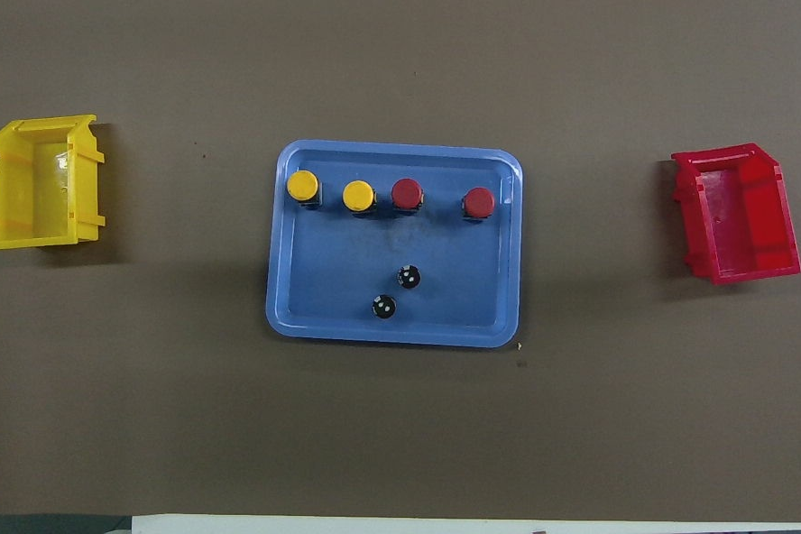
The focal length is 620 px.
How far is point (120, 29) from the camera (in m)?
0.88
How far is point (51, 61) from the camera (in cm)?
88.1
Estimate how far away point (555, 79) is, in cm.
88.0
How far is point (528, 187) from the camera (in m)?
0.85
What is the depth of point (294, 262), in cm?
84.5
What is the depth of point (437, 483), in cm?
81.4
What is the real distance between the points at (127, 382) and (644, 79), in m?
0.82
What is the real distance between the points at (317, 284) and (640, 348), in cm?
44.9
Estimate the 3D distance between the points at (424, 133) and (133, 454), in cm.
57.9
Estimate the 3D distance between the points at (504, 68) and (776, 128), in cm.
39.2
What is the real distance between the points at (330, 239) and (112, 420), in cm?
37.1
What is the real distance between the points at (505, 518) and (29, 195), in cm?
77.5
